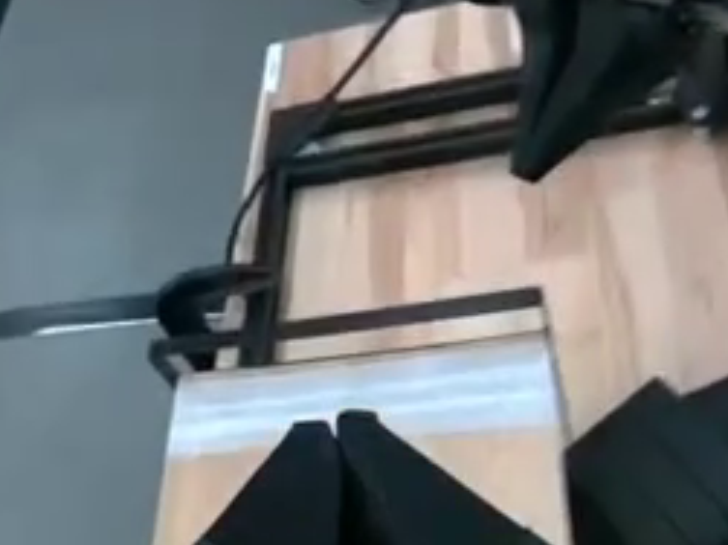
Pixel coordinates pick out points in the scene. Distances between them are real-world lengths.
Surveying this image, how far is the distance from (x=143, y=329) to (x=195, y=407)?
4.791 feet

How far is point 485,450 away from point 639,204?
1.027ft

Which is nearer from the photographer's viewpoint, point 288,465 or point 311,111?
point 288,465

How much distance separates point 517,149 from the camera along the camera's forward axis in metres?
0.412

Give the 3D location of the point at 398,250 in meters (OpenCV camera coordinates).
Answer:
(0.024, -0.016, 0.726)

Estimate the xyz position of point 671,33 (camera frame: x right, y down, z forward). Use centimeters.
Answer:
(11.9, -9.3, 38.5)

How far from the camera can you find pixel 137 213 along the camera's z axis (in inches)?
84.08

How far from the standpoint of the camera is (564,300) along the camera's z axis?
0.661 metres

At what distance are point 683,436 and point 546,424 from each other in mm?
105

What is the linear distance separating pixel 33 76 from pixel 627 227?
7.472 feet

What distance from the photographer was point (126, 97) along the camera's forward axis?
2410 millimetres

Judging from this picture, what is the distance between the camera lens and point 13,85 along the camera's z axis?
2603mm

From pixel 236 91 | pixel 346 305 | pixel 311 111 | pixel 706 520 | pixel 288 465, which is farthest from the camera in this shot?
pixel 236 91

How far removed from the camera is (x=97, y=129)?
7.773ft

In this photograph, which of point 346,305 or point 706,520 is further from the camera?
point 346,305

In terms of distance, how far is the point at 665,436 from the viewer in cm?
51.2

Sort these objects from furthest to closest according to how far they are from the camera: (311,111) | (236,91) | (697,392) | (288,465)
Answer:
1. (236,91)
2. (311,111)
3. (697,392)
4. (288,465)

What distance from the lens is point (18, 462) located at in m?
1.794

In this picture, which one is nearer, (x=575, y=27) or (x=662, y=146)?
(x=575, y=27)

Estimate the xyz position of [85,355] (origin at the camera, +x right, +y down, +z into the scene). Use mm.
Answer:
(-586, 174, 1916)

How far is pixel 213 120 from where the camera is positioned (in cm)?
225.4

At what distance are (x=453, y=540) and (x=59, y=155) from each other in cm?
242.6

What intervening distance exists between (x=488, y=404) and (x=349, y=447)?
36.9 centimetres
